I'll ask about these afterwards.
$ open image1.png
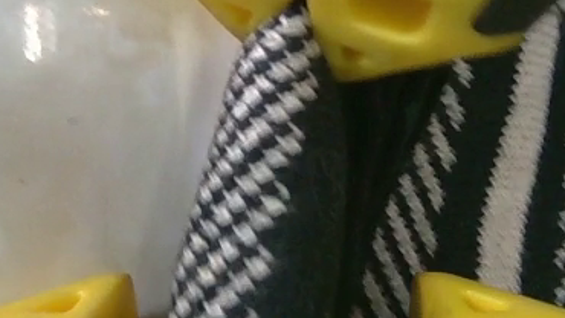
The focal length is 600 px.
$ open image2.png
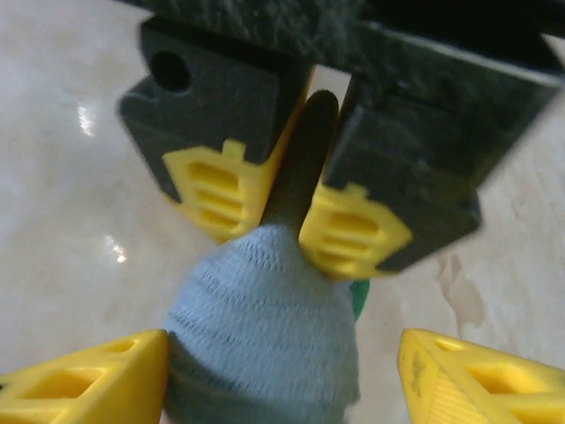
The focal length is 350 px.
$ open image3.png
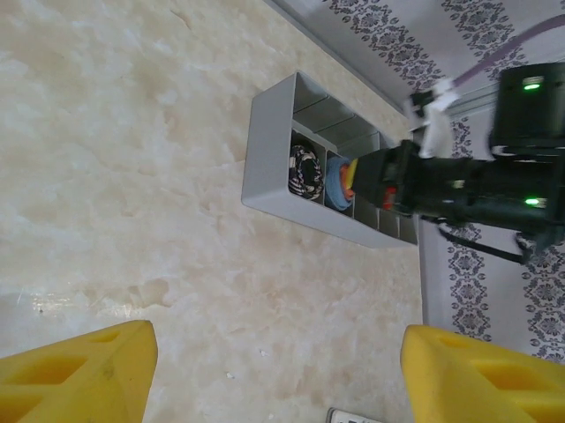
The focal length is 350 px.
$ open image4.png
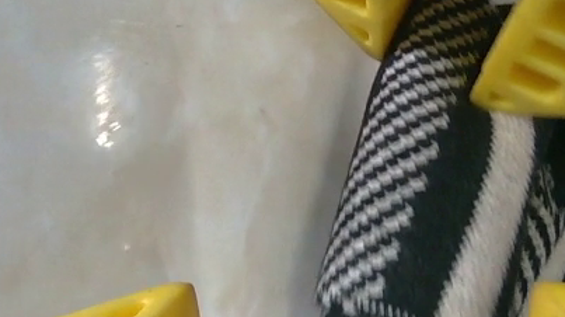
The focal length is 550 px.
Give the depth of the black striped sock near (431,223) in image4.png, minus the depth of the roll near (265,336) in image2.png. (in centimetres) 2.8 centimeters
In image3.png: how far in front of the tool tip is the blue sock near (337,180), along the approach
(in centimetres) ~32.9 centimeters
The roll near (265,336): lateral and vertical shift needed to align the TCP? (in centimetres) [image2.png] 0.5 centimeters to the left; 1.2 centimeters up
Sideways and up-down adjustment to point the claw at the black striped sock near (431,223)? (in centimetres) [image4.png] 1.3 centimeters to the right; 0.3 centimeters up
